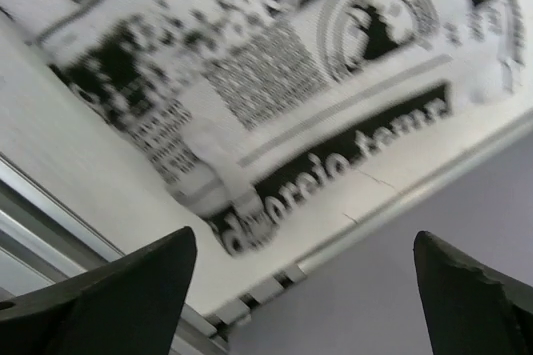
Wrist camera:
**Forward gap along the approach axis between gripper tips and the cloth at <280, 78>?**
6.1 cm

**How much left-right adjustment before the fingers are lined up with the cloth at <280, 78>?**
Left: 1.1 cm

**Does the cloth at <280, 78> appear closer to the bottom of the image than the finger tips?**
No

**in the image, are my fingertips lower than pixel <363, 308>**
No

